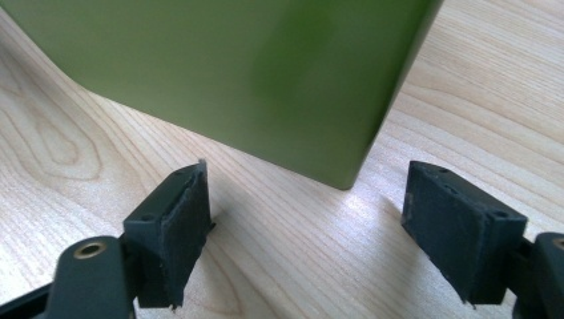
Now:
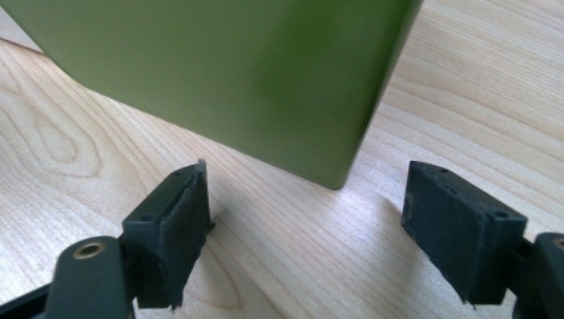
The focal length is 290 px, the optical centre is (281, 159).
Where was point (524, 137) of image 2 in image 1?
[529, 142]
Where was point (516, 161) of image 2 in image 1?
[521, 166]
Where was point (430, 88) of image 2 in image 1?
[433, 91]
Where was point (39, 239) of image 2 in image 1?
[39, 243]
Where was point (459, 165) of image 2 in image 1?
[463, 170]
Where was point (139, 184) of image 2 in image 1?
[139, 187]
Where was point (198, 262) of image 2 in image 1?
[199, 265]
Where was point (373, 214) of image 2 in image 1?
[375, 220]
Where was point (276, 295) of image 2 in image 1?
[276, 301]
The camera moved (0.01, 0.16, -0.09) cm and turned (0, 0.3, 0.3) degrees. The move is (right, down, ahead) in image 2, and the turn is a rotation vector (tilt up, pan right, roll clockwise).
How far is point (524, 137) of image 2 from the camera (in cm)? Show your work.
In image 1: (529, 142)
Lens distortion: small
Without the rotation = (529, 142) rotated by (0, -0.3, -0.3) degrees = (526, 141)
Parallax in y = 141 - 137 = 4 px, too small to triangulate
Depth by eye ~ 12.4 cm
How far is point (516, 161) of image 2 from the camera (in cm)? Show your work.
In image 1: (521, 166)
Lens distortion: small
Without the rotation = (521, 166) rotated by (0, -0.3, -0.3) degrees = (518, 165)
Parallax in y = 165 - 161 = 4 px, too small to triangulate
Depth by eye ~ 11.8 cm
